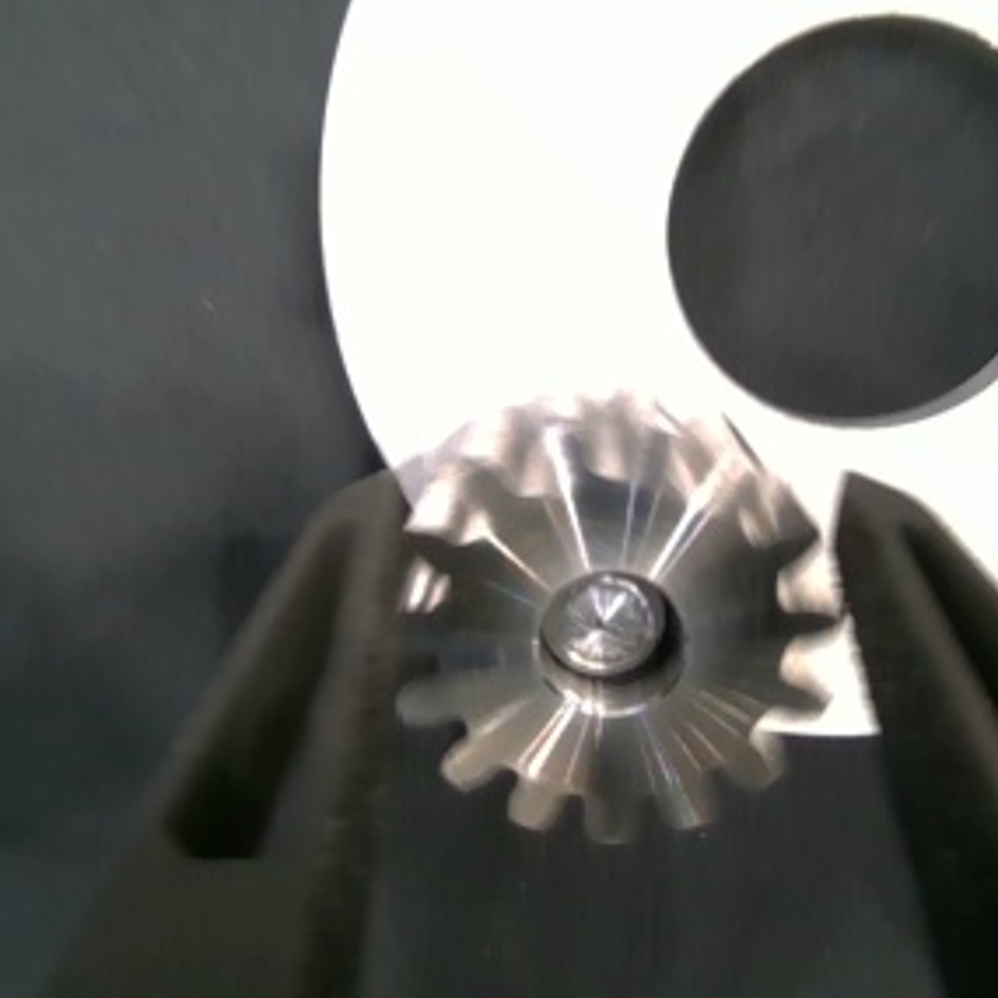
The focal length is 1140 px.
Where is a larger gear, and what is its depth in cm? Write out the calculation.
Location: (611, 537)
Endpoints: (608, 842), (627, 401)
Apparent span = sqrt((627 - 608)^2 + (842 - 401)^2) = 441 px
Physical span ≈ 4.8 cm
Depth = focal length * physical span / apparent span = 1140 * 4.8 / 441 = 12.4 cm
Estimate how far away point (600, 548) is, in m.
0.115
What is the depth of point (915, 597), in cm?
10.1
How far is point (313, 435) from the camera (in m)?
0.160
